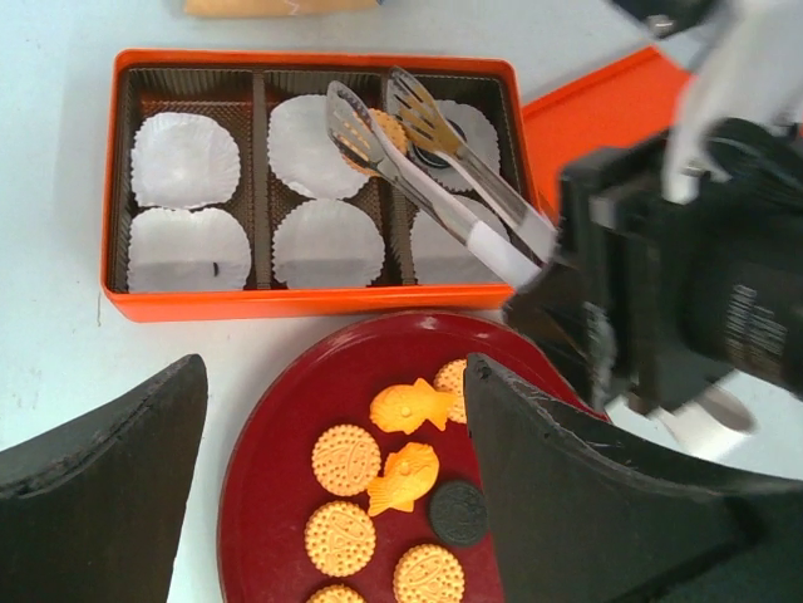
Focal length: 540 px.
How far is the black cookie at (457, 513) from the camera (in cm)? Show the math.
Physical size ≈ 4.3 cm
Opposite edges: (454, 481), (460, 545)
Size in the image = √((460 − 454)² + (545 − 481)²) = 64 px
Depth = focal length × physical size / size in the image = 540 × 4.3 / 64 = 36.3 cm
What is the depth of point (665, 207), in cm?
15.7
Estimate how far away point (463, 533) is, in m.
0.376
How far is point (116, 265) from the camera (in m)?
0.370
